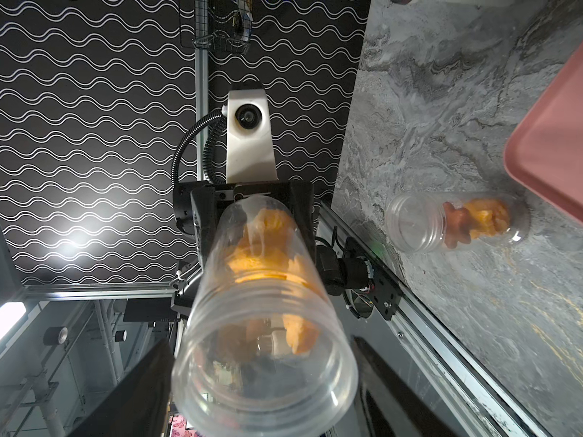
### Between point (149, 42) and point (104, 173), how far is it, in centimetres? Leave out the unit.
32.8

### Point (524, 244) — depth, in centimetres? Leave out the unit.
30.4

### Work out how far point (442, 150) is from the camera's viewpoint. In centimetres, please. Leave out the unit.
40.1

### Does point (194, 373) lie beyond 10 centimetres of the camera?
No

